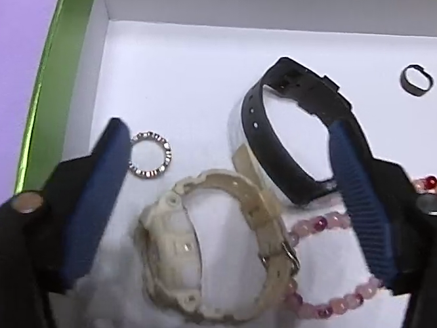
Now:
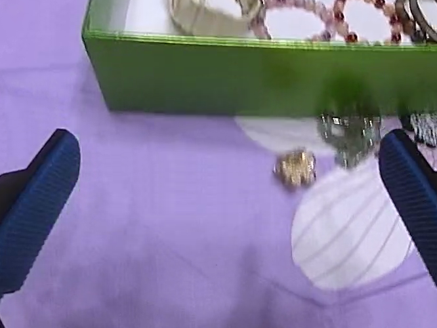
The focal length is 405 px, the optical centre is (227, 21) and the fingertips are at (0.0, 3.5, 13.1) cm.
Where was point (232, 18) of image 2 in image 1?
[246, 319]
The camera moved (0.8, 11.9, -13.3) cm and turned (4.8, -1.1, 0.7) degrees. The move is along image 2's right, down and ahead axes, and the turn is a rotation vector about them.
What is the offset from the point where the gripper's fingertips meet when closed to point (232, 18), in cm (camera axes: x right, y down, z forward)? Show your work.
Same point in image 1: (246, 319)
Lens distortion: too large to triangulate
Depth ≈ 24.4 cm
Right of the camera = (x - centre x) * depth / focal length = (232 - 227) * 24.4 / 405 = 0.3 cm
Down from the camera = (y - centre y) * depth / focal length = (18 - 21) * 24.4 / 405 = -0.2 cm
Offset = (right, down, depth) - fingertips = (0.3, -0.2, 24.4) - (0.0, 3.5, 13.1) = (0.3, -3.7, 11.3) cm
Between the fingers? no
